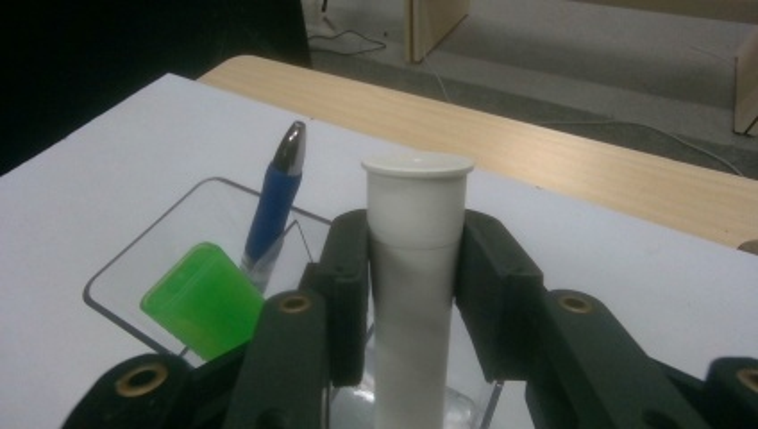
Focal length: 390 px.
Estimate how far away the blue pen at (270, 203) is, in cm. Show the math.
Real span: about 1.0 cm
Endpoints: (259, 200), (288, 209)
Span in the image = sqrt((288 - 259)^2 + (209 - 200)^2) = 30 px
Depth = focal length * real span / span in the image = 390 * 1.0 / 30 = 13.0 cm
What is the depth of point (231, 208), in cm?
15.9
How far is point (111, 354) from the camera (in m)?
0.217
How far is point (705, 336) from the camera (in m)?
0.198
